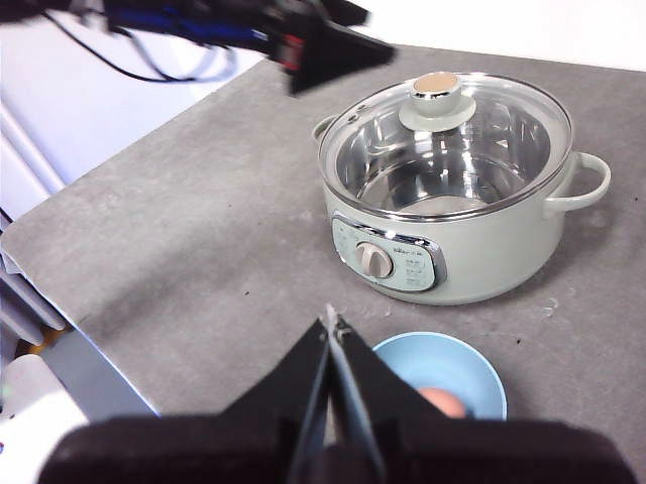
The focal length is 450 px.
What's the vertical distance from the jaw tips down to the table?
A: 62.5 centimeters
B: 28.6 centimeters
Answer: B
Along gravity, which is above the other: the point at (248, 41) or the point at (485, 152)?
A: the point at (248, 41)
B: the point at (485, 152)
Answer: A
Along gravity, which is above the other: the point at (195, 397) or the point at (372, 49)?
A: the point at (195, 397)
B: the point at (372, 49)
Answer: B
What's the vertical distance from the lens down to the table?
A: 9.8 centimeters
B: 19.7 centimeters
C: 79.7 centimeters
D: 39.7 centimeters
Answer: D
